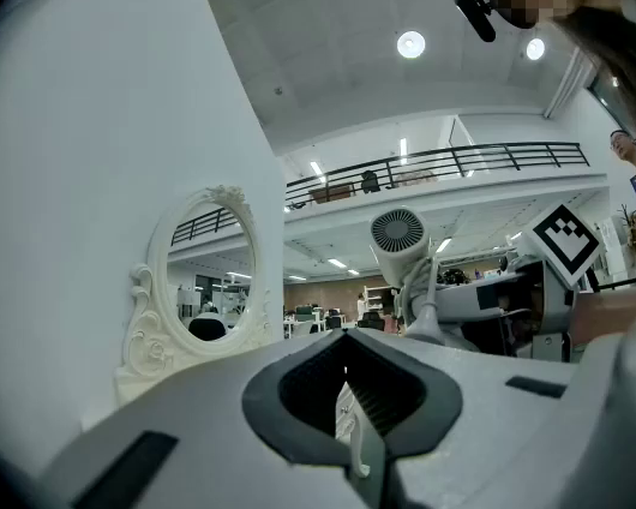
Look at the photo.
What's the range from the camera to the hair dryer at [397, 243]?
I'd say 0.175 m.
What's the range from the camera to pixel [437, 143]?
I'd say 3.670 m.
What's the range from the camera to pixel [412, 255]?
I'd say 0.166 m.
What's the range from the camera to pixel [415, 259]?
I'd say 0.170 m.
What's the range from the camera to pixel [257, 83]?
I'd say 3.149 m.
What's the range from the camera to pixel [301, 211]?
I'd say 3.372 m.
